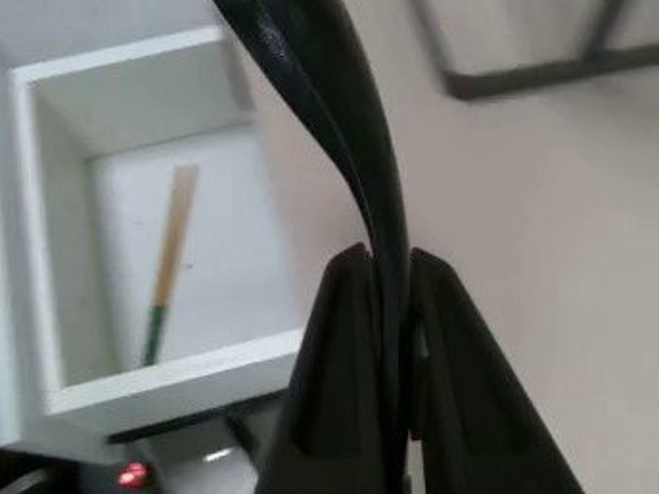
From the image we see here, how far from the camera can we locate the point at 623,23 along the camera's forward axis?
223mm

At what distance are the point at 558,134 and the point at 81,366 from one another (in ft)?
1.40

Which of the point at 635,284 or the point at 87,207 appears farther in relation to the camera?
the point at 87,207

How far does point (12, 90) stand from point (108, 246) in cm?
17.1

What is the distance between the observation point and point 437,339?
0.10 m

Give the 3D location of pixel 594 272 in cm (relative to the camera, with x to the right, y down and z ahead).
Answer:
(8.3, 0.8, 19.4)

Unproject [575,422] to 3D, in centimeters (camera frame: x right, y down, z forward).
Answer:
(7.1, 5.1, 17.6)

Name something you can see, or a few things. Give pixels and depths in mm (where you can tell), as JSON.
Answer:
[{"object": "spoon", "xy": [311, 75]}, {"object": "open drawer", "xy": [119, 134], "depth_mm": 655}]

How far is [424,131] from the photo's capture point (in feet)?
0.70

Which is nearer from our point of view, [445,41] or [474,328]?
[474,328]

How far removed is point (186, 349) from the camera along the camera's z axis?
0.60m

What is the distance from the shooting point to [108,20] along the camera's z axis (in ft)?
3.78

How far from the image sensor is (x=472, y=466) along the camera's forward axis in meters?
0.08

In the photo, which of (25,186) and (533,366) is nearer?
(533,366)

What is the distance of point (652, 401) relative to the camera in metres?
0.18

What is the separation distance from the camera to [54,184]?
568 millimetres

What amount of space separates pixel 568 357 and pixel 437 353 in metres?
0.11

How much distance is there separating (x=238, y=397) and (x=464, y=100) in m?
0.40
